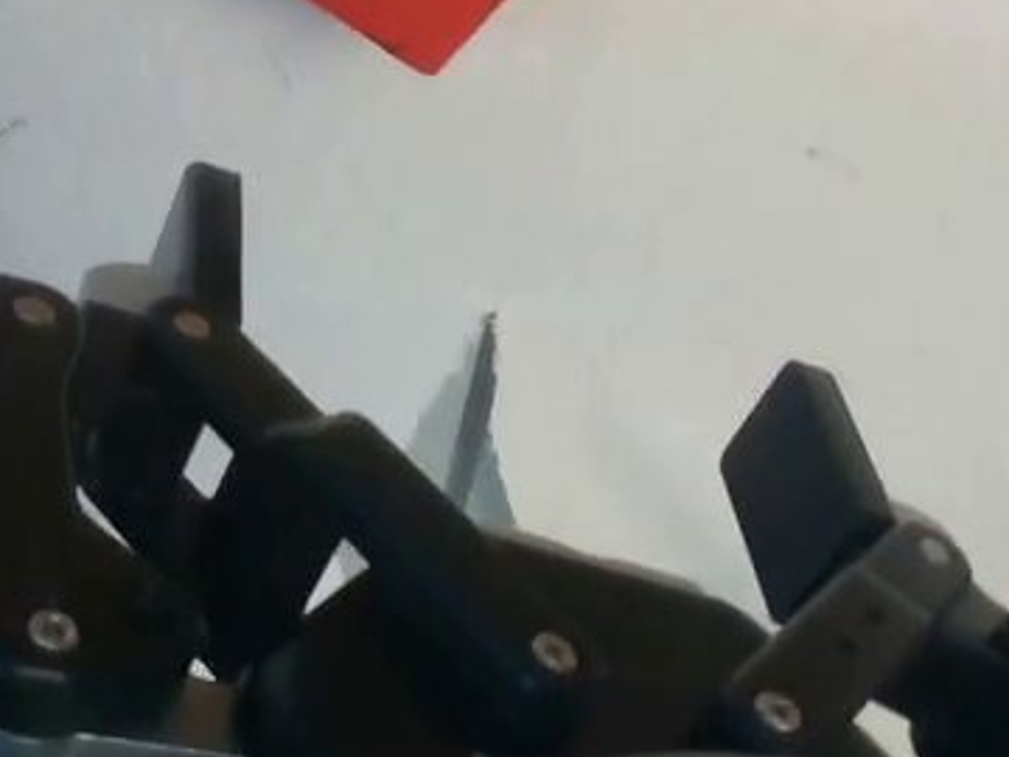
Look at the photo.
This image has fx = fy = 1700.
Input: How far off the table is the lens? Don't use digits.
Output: forty-one centimetres
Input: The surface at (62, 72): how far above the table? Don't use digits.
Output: zero centimetres
